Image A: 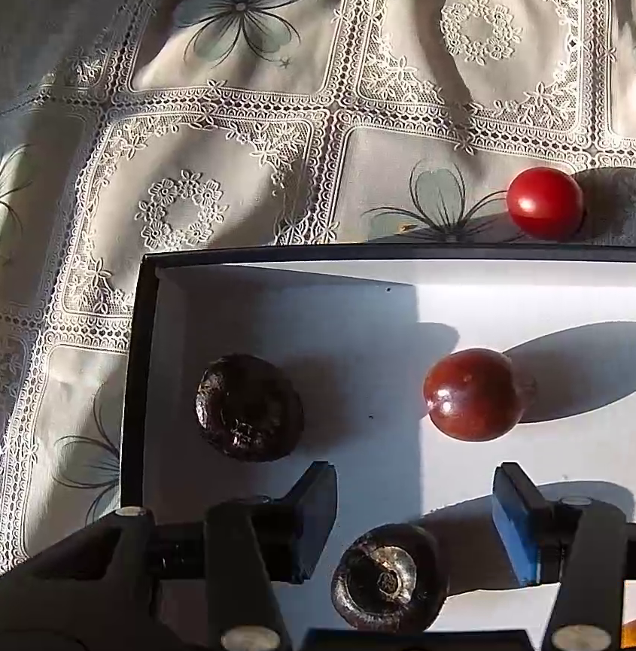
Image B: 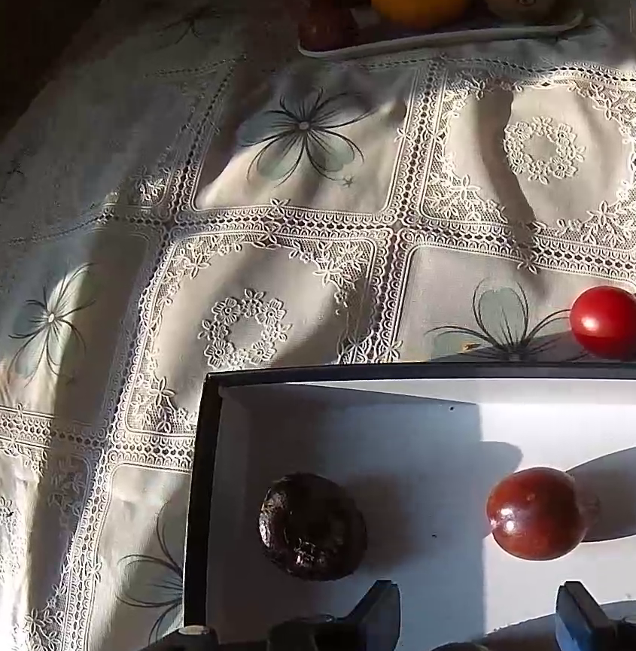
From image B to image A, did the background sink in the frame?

no

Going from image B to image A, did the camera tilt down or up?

down

